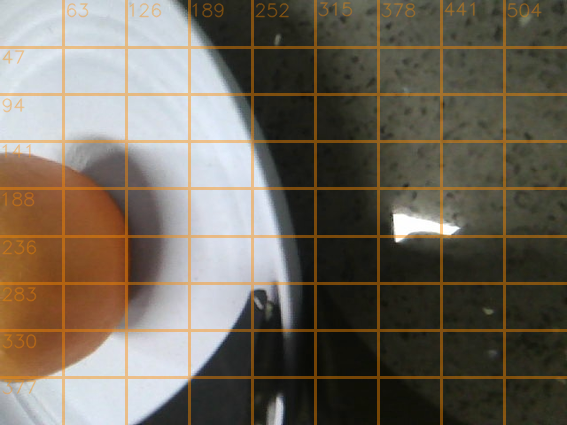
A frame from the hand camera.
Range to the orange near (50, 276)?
4.8 inches.
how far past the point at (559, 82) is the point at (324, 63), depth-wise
1.0 inches.
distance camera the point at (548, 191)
4.1 inches.
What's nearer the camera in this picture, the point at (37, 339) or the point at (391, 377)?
The point at (391, 377).
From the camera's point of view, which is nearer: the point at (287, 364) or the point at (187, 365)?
The point at (287, 364).
